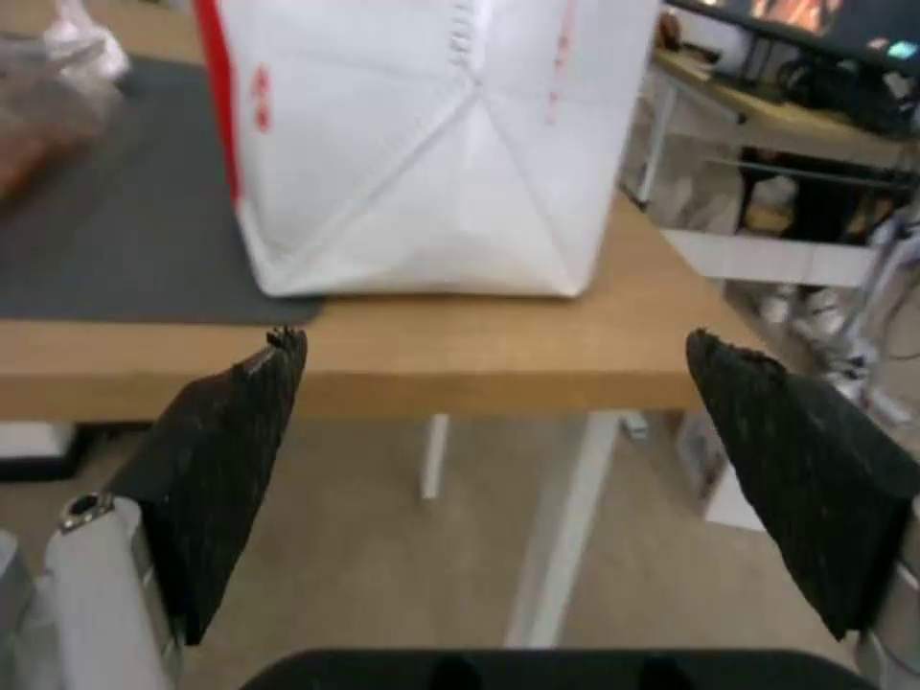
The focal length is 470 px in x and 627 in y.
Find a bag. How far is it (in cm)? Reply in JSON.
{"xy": [423, 144], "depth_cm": 25.2}
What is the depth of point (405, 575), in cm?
113.3
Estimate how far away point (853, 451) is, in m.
0.08
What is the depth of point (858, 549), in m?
0.08
